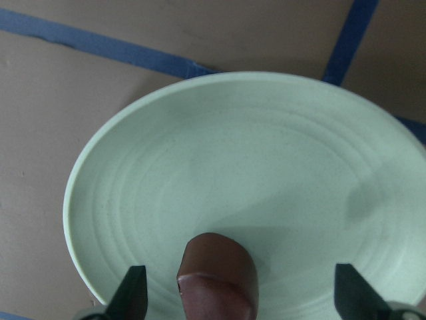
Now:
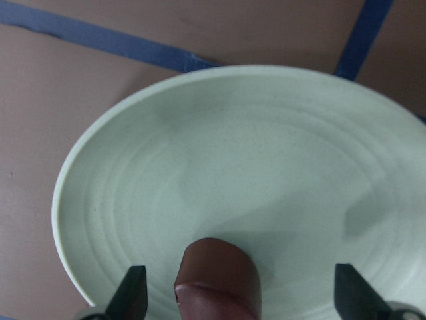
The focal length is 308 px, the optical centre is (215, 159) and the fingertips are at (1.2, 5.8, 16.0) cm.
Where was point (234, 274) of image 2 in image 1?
[232, 265]
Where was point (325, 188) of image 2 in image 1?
[316, 184]
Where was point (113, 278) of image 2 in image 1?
[118, 273]
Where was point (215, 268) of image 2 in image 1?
[215, 260]
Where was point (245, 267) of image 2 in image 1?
[244, 260]
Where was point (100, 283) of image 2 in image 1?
[106, 277]
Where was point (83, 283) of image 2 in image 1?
[90, 277]
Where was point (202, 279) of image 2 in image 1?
[203, 270]
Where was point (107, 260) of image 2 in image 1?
[113, 255]
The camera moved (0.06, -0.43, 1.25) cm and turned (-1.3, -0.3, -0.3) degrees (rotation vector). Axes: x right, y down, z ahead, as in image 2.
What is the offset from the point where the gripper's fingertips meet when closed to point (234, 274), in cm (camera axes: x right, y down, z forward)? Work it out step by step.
In image 1: (232, 265)
Lens distortion: small
With the camera's turn undone = (232, 265) rotated by (1.3, 0.3, 0.3) degrees = (233, 257)
Shift in y = 257 − 274 = -17 px
Pixels from centre = 257 − 159 = 98 px
Depth = (focal length × move down − pixels from centre × move ahead) ÷ shift = (308 × (-0.43) − 98 × 1.25) ÷ (-17) = (-132.44 − 122.5) ÷ (-17) = -254.94 ÷ (-17) = 15.0 cm
Right of the camera = (x − centre x) × depth ÷ focal length = (234 − 215) × 15.0 ÷ 308 = 0.9 cm
Down from the camera = (y − centre y) × depth ÷ focal length = (274 − 159) × 15.0 ÷ 308 = 5.6 cm
From the fingertips = (right, down, depth) − fingertips = (0.9, 5.6, 15.0) − (1.2, 5.8, 16.0) = (-0.3, -0.2, -1.0) cm
Between the fingers? yes
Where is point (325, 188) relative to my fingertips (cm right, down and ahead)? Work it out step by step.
In image 1: (316, 184)
Lens distortion: small
With the camera's turn undone = (316, 184) rotated by (1.3, 0.3, 0.3) degrees = (318, 178)
Shift in y = 178 − 188 = -10 px
Pixels from centre = 178 − 159 = 19 px
Depth = (focal length × move down − pixels from centre × move ahead) ÷ shift = (308 × (-0.43) − 19 × 1.25) ÷ (-10) = (-132.44 − 23.75) ÷ (-10) = -156.19 ÷ (-10) = 15.6 cm
Right of the camera = (x − centre x) × depth ÷ focal length = (325 − 215) × 15.6 ÷ 308 = 5.6 cm
Down from the camera = (y − centre y) × depth ÷ focal length = (188 − 159) × 15.6 ÷ 308 = 1.5 cm
From the fingertips = (right, down, depth) − fingertips = (5.6, 1.5, 15.6) − (1.2, 5.8, 16.0) = (4.4, -4.3, -0.4) cm
Between the fingers? no
